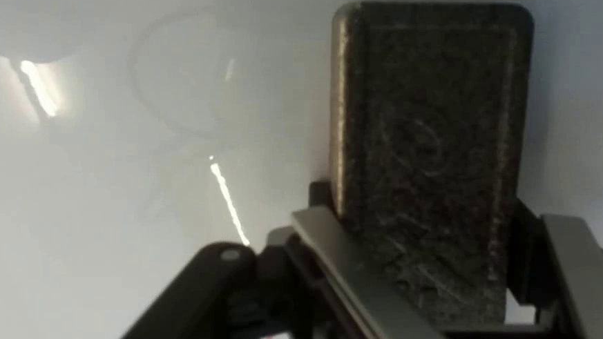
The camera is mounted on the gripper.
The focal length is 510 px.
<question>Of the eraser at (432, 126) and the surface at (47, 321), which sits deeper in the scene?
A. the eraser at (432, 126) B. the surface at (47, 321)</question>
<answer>B. the surface at (47, 321)</answer>
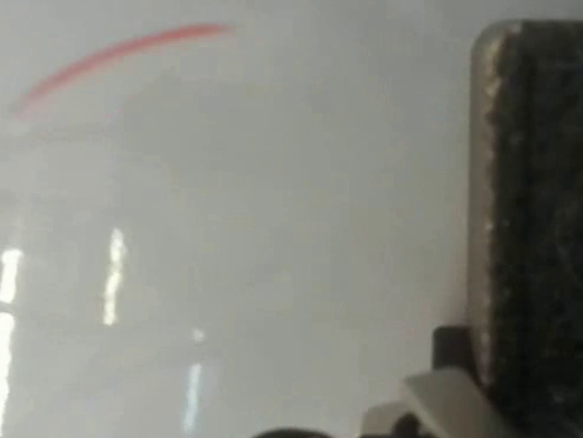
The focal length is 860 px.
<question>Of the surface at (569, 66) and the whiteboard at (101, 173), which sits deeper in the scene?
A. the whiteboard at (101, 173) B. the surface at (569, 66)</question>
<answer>A. the whiteboard at (101, 173)</answer>
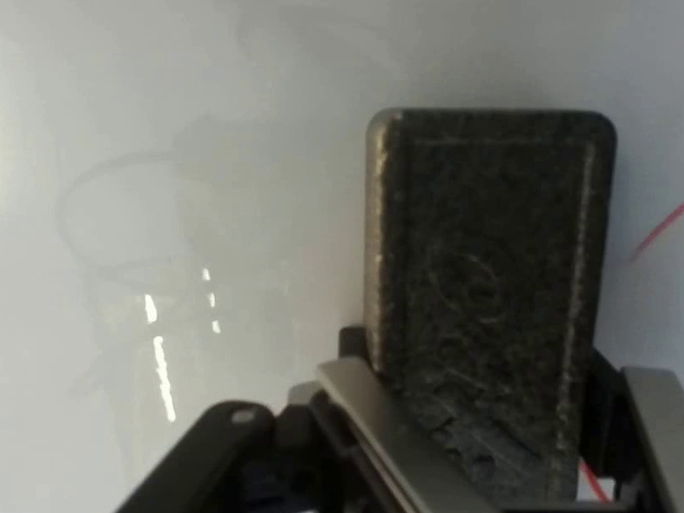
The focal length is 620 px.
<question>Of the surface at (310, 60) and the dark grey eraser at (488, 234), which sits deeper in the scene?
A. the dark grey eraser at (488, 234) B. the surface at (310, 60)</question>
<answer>B. the surface at (310, 60)</answer>
